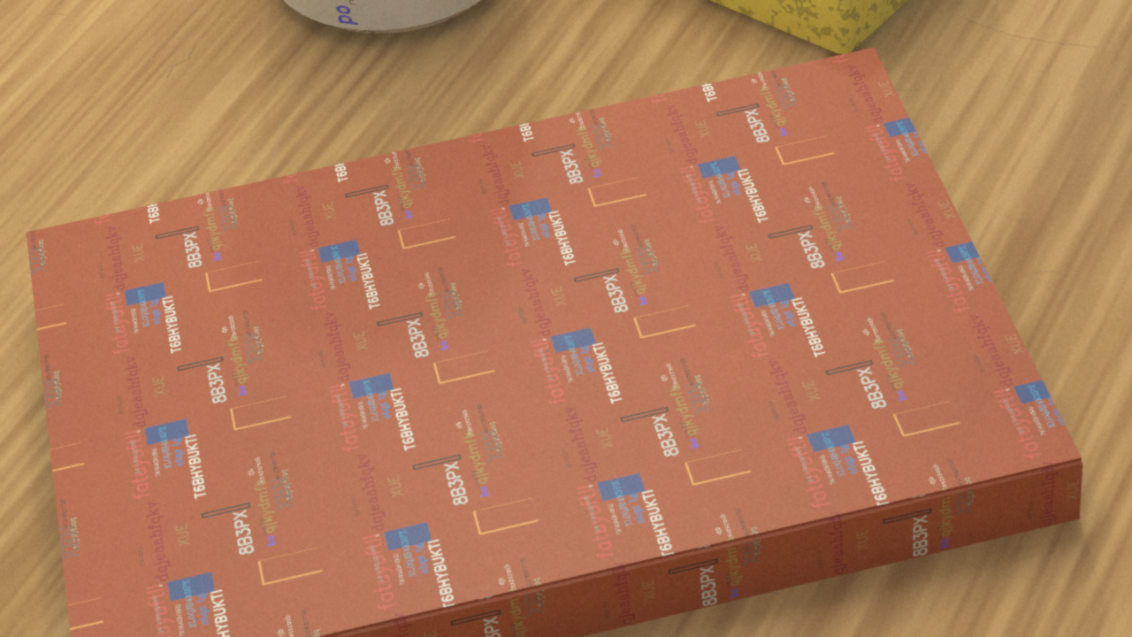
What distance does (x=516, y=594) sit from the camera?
606mm

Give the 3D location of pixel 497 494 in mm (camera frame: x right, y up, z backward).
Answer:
(-16, -42, -627)

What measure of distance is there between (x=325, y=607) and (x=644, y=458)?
84mm

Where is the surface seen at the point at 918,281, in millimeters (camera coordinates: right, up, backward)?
(89, 9, -665)

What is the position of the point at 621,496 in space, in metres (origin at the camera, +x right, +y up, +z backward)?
(0.013, -0.042, -0.623)

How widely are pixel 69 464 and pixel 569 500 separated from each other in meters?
0.125

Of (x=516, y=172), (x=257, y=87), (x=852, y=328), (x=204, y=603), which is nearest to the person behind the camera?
(x=204, y=603)

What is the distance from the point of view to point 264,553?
2.036 ft

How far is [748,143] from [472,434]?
12.4 centimetres

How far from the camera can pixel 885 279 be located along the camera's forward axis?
2.188 ft

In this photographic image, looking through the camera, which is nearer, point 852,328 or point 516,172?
point 852,328

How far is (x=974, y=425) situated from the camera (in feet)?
2.061

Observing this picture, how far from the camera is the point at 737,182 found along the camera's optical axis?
698 millimetres

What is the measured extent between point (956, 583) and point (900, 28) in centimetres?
21.0

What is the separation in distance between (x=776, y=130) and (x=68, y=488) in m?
0.212

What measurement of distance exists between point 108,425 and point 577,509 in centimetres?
12.3

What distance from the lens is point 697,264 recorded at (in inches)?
26.66

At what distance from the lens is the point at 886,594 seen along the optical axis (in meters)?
0.621

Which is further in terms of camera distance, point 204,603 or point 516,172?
point 516,172

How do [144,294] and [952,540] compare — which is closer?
[952,540]

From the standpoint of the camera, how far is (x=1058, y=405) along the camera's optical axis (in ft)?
2.160

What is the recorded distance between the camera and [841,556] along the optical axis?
621 millimetres

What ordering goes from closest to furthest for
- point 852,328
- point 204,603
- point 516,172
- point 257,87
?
point 204,603
point 852,328
point 516,172
point 257,87
